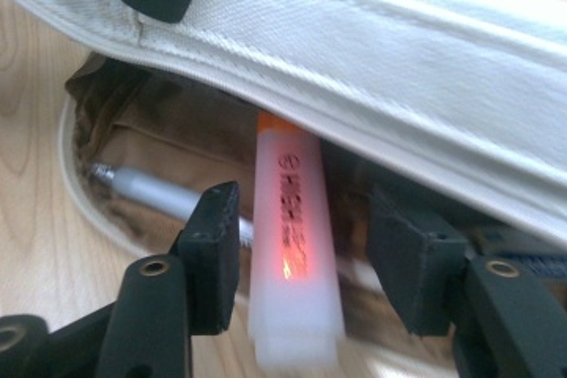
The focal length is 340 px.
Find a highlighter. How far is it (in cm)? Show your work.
Position in the image: (295, 312)
Endpoints: (254, 240), (331, 240)
Size in pixels = 331 - 254 = 77 px
Physical size ~ 2.1 cm
Depth = focal length * physical size / size in pixels = 340 * 2.1 / 77 = 9.3 cm
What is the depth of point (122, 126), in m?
0.157
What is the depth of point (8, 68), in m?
0.189
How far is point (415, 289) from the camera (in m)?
0.073
